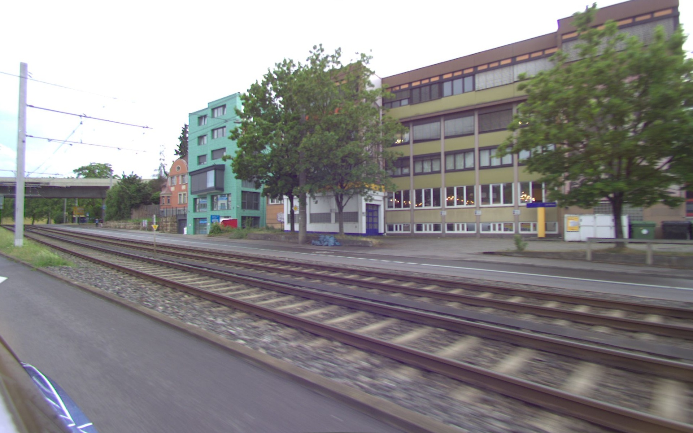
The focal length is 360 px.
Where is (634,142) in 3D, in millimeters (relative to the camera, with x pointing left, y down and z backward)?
(-10546, -2552, -12929)

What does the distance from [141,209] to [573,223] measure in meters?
66.8

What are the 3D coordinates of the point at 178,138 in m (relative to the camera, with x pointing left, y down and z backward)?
(34.72, -16.06, -77.10)

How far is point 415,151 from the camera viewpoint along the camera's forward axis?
116 ft

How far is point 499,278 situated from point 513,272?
225cm

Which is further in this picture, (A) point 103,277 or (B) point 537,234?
(B) point 537,234

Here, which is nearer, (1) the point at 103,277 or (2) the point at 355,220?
(1) the point at 103,277

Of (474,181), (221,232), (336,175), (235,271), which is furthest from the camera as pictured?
(221,232)

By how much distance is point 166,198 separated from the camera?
215 feet

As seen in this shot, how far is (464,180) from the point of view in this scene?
3272 centimetres

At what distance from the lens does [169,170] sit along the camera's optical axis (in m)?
74.2

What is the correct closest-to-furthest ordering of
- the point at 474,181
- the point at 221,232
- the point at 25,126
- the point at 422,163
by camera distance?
the point at 25,126
the point at 474,181
the point at 422,163
the point at 221,232

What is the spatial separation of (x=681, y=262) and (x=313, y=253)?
634 inches

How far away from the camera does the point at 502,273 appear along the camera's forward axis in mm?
11723

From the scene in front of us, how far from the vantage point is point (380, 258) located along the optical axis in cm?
1791

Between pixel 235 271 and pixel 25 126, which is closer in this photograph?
pixel 235 271

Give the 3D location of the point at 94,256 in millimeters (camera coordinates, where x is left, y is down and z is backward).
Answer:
(11329, 1858, -16549)

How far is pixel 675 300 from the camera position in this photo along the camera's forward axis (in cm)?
664

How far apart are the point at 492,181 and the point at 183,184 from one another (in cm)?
5247

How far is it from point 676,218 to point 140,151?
1350 inches

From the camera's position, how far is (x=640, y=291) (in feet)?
27.2

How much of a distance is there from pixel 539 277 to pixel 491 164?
2284 centimetres

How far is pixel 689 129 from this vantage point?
1219 centimetres
